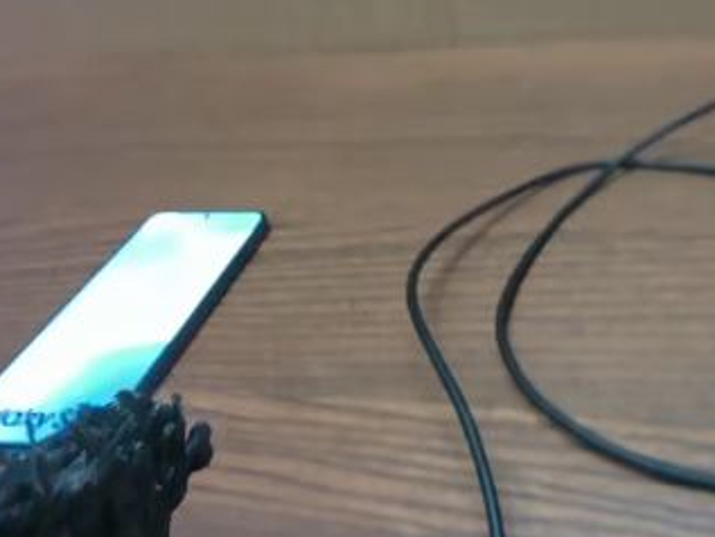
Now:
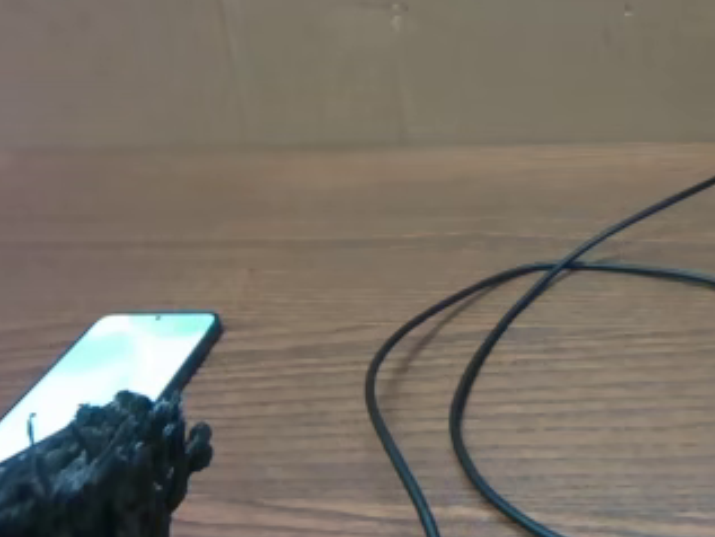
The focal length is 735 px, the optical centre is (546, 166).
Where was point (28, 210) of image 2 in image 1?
[87, 113]
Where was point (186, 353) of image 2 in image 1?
[233, 251]
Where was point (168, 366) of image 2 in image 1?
[215, 264]
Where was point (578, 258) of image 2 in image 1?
[635, 156]
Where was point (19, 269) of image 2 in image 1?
[78, 170]
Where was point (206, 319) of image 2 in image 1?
[253, 217]
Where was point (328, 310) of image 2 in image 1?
[375, 209]
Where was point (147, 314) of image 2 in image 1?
[196, 213]
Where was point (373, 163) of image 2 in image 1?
[423, 62]
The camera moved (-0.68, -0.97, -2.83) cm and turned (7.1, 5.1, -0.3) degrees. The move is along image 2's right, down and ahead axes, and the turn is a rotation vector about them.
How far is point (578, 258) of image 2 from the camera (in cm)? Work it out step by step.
Match in image 1: (635, 156)
Lens distortion: small
Without the rotation = (635, 156) rotated by (-7.1, -5.1, 0.3) degrees = (569, 248)
Disparity in y = 248 - 258 = -10 px
Pixels from centre = 248 - 166 = 82 px
Depth = (focal length * move down - pixels from centre * move ahead) / disparity = (735 * (-0.97) - 82 * (-2.83)) / (-10) = (-712.95 - (-232.06)) / (-10) = -480.89 / (-10) = 48.1 cm
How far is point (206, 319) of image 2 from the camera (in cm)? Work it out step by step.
Match in image 1: (253, 217)
Lens distortion: small
Without the rotation = (253, 217) rotated by (-7.1, -5.1, 0.3) degrees = (168, 312)
Disparity in x = 168 - 206 = -38 px
Pixels from centre = 168 - 546 = -378 px
Depth = (focal length * move right - pixels from centre * move ahead) / disparity = (735 * (-0.68) - (-378) * (-2.83)) / (-38) = (-499.8 - 1069.74) / (-38) = -1569.54 / (-38) = 41.3 cm
